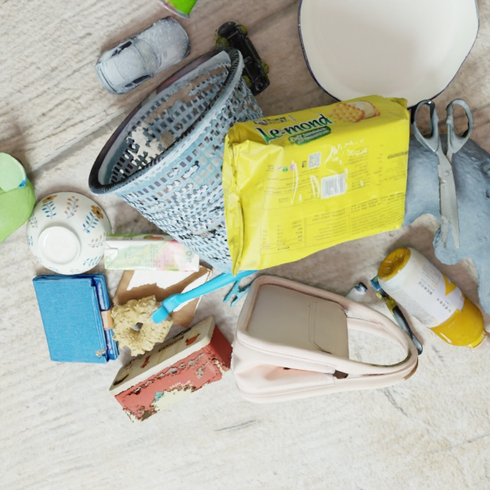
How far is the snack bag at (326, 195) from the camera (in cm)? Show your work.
Edges: (221, 183), (406, 183)
True span ≈ 20.0 cm
Apparent span = 406 − 221 = 185 px
Focal length ≈ 730 px
Depth = focal length × true span ÷ apparent span = 730 × 20.0 ÷ 185 = 78.9 cm
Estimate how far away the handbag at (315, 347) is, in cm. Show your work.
Edges: (232, 352), (417, 352)
True span ≈ 23.7 cm
Apparent span = 417 − 232 = 185 px
Depth = focal length × true span ÷ apparent span = 730 × 23.7 ÷ 185 = 93.5 cm
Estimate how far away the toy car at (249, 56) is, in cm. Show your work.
Edges: (220, 25), (268, 86)
True span ≈ 9.3 cm
Apparent span = √((268 − 220)² + (86 − 25)²) = 78 px
Depth = focal length × true span ÷ apparent span = 730 × 9.3 ÷ 78 = 87.0 cm
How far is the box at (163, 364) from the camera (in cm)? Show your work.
Edges: (118, 402), (227, 340)
True span ≈ 17.8 cm
Apparent span = √((227 − 118)² + (402 − 340)²) = 125 px
Depth = focal length × true span ÷ apparent span = 730 × 17.8 ÷ 125 = 104.0 cm
